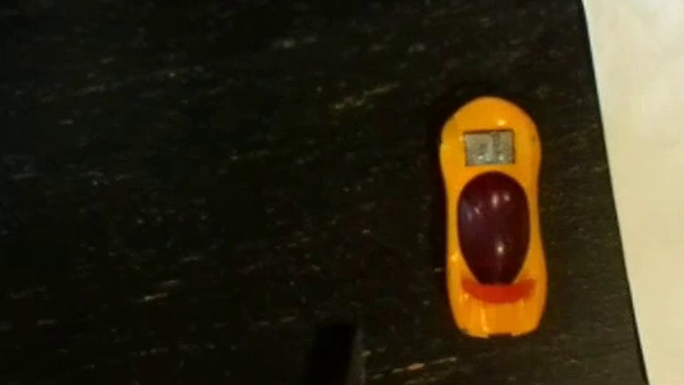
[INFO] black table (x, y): (127,161)
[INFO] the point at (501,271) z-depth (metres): 0.28
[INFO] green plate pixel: green plate not found
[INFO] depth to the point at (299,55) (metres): 0.29
